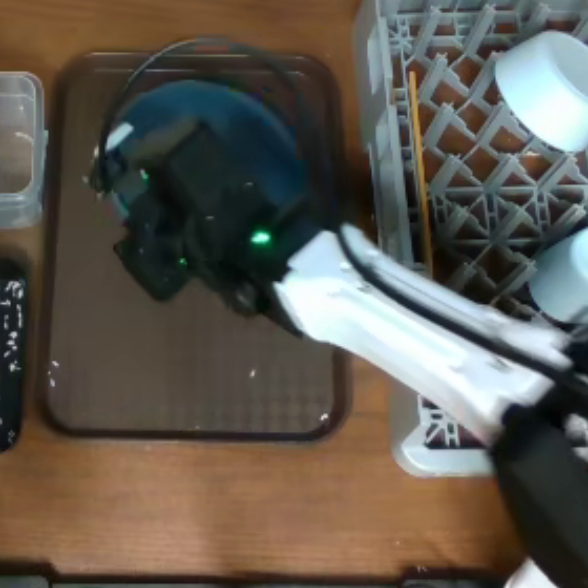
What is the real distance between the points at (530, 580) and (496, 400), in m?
0.216
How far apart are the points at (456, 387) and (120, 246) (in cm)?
33.4
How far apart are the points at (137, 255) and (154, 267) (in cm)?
1.9
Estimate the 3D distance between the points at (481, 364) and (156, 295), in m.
0.336
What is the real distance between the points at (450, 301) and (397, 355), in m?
0.042
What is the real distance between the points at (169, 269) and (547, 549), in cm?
37.8
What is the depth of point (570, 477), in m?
0.445
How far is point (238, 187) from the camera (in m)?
0.662
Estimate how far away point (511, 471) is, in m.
0.445
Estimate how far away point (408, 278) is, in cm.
55.2
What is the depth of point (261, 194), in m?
0.669
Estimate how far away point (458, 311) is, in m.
0.519
